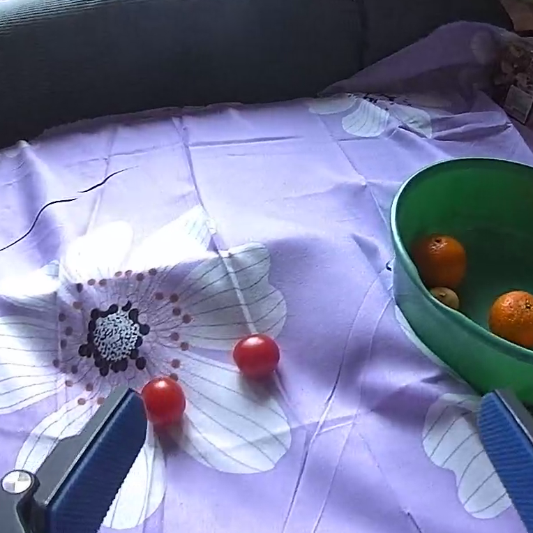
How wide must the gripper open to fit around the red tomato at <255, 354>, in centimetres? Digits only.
2.8
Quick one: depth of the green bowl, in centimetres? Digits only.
34.6
